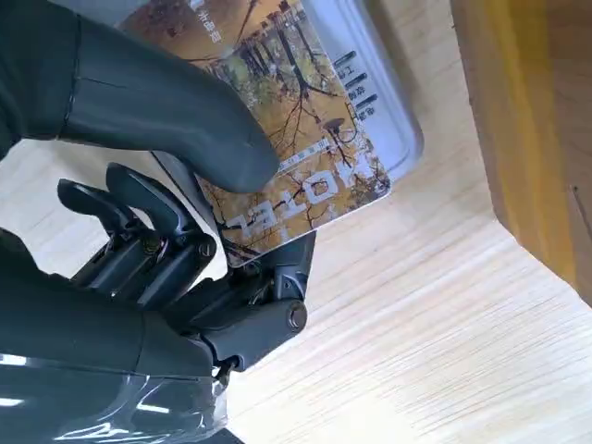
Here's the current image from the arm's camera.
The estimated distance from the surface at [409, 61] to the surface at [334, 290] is 10.8 cm.
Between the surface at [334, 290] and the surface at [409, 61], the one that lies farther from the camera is the surface at [334, 290].
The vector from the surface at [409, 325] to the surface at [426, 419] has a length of 8.9 cm.
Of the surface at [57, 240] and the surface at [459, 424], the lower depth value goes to the surface at [57, 240].
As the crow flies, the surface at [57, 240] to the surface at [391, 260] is 15.4 cm.
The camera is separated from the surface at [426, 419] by 26.3 cm.
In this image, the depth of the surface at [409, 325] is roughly 21.8 cm.
